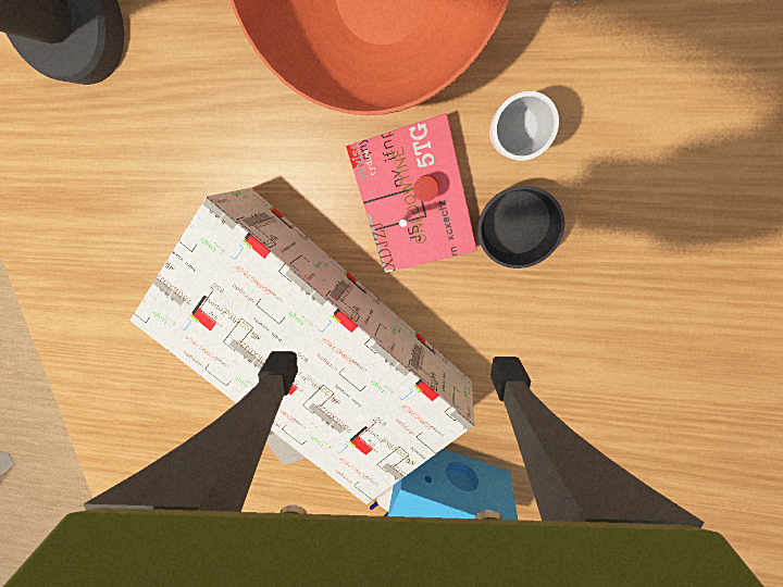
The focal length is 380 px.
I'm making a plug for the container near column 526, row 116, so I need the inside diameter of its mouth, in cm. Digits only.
3
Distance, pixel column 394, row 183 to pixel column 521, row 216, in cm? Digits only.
10
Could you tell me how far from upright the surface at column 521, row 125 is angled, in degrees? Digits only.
90
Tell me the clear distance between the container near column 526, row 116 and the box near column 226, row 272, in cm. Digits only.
15
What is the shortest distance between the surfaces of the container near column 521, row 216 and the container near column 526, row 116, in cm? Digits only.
2
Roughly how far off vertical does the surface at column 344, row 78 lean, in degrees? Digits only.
48
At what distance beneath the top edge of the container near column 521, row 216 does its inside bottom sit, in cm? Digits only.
2
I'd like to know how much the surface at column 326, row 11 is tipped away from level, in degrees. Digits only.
29
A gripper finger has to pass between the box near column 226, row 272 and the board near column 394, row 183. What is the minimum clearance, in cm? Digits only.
3
